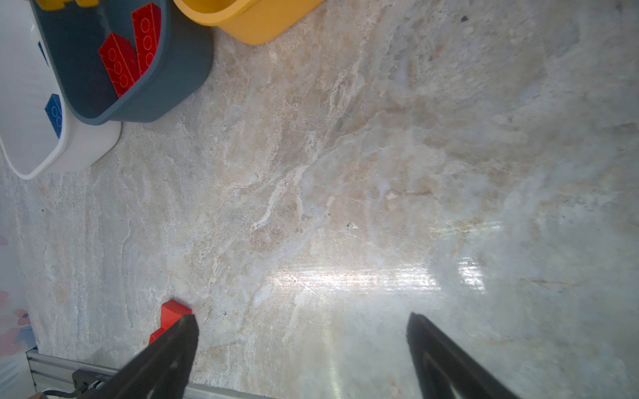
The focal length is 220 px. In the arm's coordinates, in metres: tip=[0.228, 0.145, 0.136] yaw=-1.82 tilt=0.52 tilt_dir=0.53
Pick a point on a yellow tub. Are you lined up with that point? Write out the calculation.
Yellow tub: pixel (254, 21)
Spot straight below the gripper: (351, 243)
Gap right in the picture: about -0.068 m
Gap up in the picture: about 0.170 m
Picture right, in the arm's axes = (cos(yaw), sin(yaw)) = (cos(-1.82), sin(-1.82)) = (-0.247, -0.969)
Picture up, in the arm's axes = (-sin(yaw), cos(yaw)) = (0.969, -0.247)
Move = gap right * picture right + gap up * picture up = -0.068 * (-0.247, -0.969) + 0.170 * (0.969, -0.247) = (0.182, 0.024) m
Target = tip + move = (0.228, 0.145) + (0.182, 0.024) = (0.410, 0.169) m
Distance to move = sqrt(0.182^2 + 0.024^2) = 0.184 m
Lined up (within 0.02 m)? 0.184 >= 0.02, so no
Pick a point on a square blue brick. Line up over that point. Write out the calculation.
Square blue brick: pixel (54, 108)
Spot straight below the gripper: (351, 243)
Gap right in the picture: about -0.408 m
Gap up in the picture: about 0.149 m
Picture right, in the arm's axes = (cos(yaw), sin(yaw)) = (cos(-1.82), sin(-1.82)) = (-0.247, -0.969)
Picture up, in the arm's axes = (-sin(yaw), cos(yaw)) = (0.969, -0.247)
Move = gap right * picture right + gap up * picture up = -0.408 * (-0.247, -0.969) + 0.149 * (0.969, -0.247) = (0.245, 0.359) m
Target = tip + move = (0.228, 0.145) + (0.245, 0.359) = (0.473, 0.504) m
Distance to move = sqrt(0.245^2 + 0.359^2) = 0.435 m
Lined up to begin with (within 0.02 m)? 0.435 >= 0.02, so no
